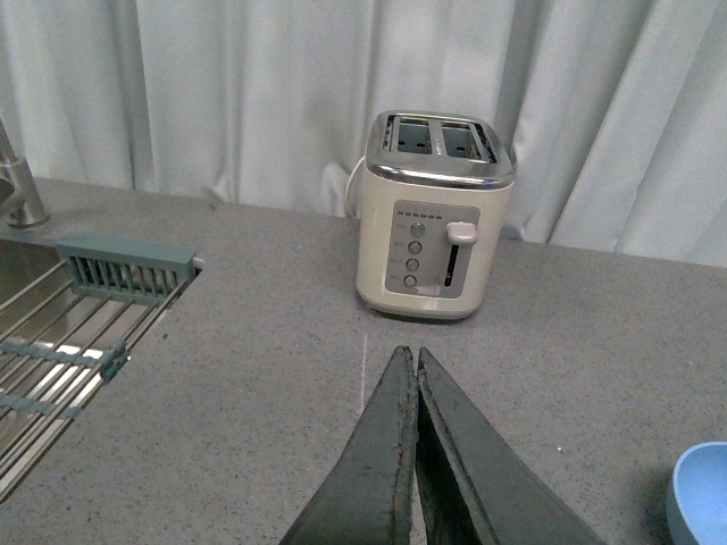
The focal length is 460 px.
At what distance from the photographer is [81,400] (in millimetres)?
471

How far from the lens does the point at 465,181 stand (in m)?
0.423

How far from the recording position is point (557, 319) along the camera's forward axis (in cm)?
55.0

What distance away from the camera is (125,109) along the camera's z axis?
2.385ft

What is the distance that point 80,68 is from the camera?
67.6cm

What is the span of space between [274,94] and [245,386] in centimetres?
44.1

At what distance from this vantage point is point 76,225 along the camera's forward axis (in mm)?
674

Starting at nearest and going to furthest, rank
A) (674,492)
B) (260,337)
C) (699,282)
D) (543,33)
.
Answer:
(674,492), (260,337), (543,33), (699,282)

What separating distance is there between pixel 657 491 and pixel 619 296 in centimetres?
29.6

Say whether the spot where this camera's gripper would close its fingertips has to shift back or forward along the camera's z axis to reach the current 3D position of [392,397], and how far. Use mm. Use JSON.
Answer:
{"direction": "back", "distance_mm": 22}

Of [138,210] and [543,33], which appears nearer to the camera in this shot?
[543,33]

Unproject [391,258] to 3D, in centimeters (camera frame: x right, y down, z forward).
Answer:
(2.9, -2.2, 47.2)

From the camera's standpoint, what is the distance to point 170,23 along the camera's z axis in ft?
2.037

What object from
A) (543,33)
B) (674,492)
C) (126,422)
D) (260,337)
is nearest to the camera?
(674,492)

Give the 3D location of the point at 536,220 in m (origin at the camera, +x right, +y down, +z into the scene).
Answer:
(0.266, -0.090, 0.694)

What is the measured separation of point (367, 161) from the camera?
45.1cm

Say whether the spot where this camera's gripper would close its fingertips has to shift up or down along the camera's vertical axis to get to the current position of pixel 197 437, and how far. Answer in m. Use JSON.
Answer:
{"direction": "down", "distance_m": 0.115}

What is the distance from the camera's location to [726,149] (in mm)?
586

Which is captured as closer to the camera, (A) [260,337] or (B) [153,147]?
(A) [260,337]

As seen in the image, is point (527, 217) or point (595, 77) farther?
point (527, 217)

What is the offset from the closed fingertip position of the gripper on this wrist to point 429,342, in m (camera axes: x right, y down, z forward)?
(0.063, 0.051, 0.395)

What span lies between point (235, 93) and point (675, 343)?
0.673 m

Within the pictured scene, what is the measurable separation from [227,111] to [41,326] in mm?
398

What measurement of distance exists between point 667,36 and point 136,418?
2.293 feet

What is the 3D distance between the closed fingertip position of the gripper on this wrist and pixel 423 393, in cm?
2.0

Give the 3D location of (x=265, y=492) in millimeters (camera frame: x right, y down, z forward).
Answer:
(-74, 162, 342)

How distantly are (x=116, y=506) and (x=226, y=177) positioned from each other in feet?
1.794
